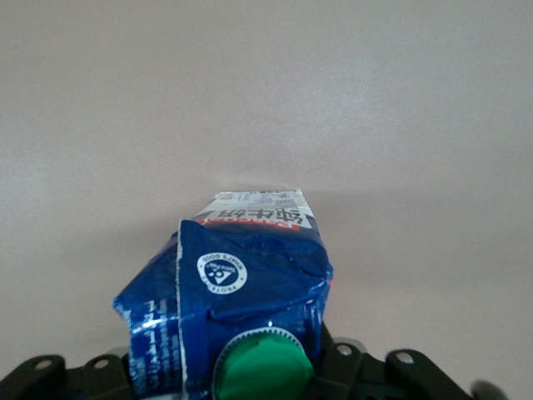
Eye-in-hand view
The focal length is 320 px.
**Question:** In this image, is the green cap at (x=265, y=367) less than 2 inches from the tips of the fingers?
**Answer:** no

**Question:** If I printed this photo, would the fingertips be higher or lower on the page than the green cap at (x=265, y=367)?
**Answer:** higher

